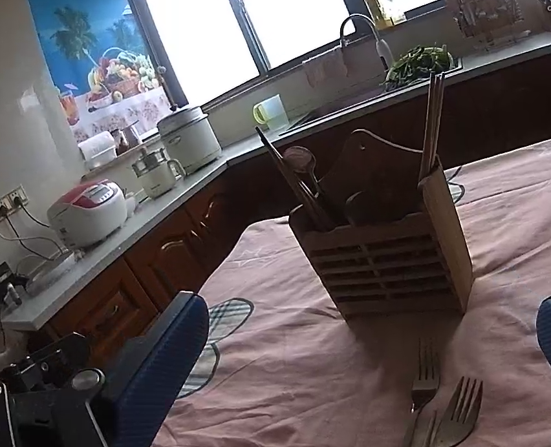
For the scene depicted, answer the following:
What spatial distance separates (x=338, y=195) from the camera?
16.50 inches

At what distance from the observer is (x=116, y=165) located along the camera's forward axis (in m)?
1.897

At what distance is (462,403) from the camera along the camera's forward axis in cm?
25.0

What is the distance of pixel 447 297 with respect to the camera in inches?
13.53

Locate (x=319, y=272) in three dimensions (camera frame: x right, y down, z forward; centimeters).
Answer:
(4.5, 5.1, 41.5)

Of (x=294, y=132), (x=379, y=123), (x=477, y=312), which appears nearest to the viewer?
(x=477, y=312)

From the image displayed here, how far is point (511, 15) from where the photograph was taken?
4.189ft

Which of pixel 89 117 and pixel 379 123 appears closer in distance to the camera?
pixel 379 123

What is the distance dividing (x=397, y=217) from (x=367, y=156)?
0.070m

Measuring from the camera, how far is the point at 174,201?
1485 mm

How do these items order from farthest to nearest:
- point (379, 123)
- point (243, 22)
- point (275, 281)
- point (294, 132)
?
point (243, 22)
point (294, 132)
point (379, 123)
point (275, 281)

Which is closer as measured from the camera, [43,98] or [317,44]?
[43,98]

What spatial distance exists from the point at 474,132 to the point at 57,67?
6.761 feet

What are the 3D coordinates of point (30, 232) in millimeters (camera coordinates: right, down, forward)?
(-1038, 65, 1441)

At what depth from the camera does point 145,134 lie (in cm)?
232.0

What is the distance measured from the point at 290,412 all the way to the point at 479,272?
9.45 inches

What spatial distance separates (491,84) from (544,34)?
17.77 inches

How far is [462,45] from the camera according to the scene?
5.086 ft

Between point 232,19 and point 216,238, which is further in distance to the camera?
point 232,19

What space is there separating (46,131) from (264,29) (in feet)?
4.489

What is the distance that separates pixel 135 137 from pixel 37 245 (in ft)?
2.889

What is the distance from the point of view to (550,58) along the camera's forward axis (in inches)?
39.66

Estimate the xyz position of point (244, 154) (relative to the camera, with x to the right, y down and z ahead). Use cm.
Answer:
(-14.1, -29.7, 172.1)
